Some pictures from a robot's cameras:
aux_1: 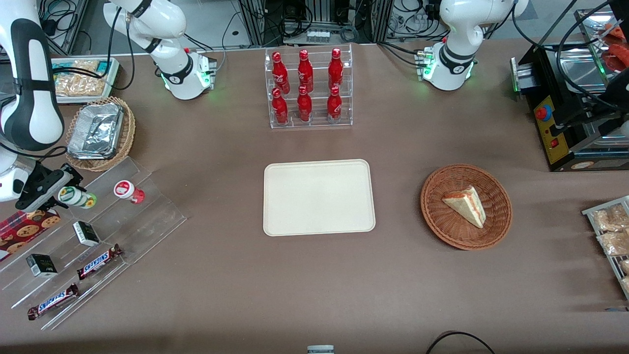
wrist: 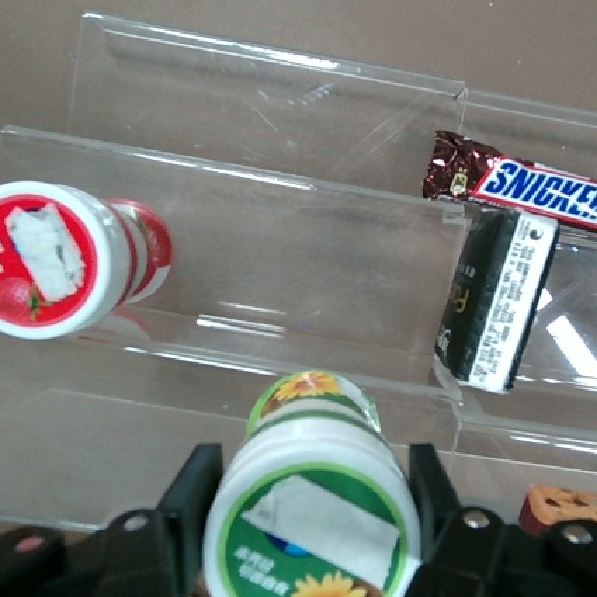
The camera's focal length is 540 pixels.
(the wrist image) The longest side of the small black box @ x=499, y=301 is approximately 3 inches.
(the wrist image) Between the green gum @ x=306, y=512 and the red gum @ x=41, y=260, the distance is 5 inches.
